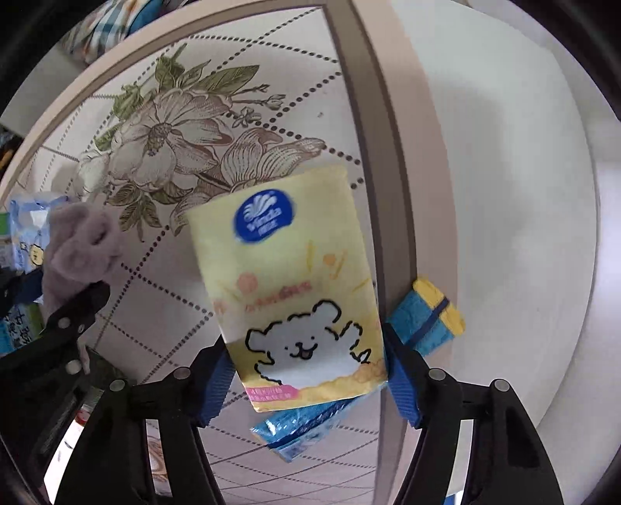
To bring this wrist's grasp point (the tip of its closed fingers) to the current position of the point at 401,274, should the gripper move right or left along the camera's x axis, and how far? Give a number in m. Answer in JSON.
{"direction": "right", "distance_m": 0.047}

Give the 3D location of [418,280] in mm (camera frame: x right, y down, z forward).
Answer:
(58, 9, 117)

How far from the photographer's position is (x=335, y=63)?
93 mm

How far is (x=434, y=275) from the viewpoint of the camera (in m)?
0.116

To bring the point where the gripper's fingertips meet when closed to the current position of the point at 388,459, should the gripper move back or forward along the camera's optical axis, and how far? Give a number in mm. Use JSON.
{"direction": "forward", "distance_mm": 24}

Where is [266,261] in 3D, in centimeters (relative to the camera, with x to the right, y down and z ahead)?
(-1.4, -0.1, 8.3)

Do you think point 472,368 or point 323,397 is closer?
point 323,397

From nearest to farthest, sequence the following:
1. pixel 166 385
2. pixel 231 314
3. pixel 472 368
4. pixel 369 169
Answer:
pixel 166 385 < pixel 231 314 < pixel 369 169 < pixel 472 368

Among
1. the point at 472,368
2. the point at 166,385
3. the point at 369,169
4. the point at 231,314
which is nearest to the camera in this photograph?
the point at 166,385

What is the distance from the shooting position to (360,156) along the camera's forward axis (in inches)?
4.13

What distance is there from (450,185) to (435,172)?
0.011 meters

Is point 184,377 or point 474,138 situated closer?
point 184,377

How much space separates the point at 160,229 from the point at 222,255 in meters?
0.065

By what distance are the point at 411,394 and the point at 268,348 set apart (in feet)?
0.182

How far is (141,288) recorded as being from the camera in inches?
4.90

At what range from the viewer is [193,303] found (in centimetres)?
12.5

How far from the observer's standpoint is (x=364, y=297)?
85mm

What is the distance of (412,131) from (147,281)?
0.565 feet

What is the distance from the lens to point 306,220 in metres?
0.080

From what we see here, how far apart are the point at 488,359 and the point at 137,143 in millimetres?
279

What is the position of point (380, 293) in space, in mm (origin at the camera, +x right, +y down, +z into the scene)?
(38, 16, 120)

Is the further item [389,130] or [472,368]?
[472,368]

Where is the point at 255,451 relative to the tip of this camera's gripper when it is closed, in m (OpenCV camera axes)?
(-0.046, 0.123, 0.024)

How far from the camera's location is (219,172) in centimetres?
10.9

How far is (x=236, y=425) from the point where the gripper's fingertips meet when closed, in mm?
103

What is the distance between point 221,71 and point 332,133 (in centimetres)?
7.6

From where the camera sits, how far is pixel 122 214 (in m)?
0.115
